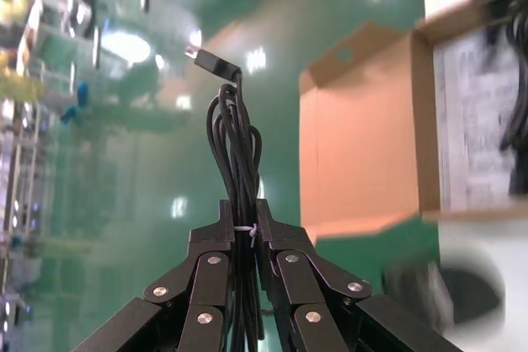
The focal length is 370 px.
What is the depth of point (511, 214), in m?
0.379
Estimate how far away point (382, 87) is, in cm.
47.4
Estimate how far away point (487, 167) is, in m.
0.404
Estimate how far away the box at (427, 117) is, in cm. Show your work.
Actual size ≈ 23.5 cm
Edge pixels: (417, 26), (438, 217)
Size in pixels = sqrt((438 - 417)^2 + (217 - 26)^2) = 192 px
Depth = focal length * actual size / size in pixels = 370 * 23.5 / 192 = 45.3 cm
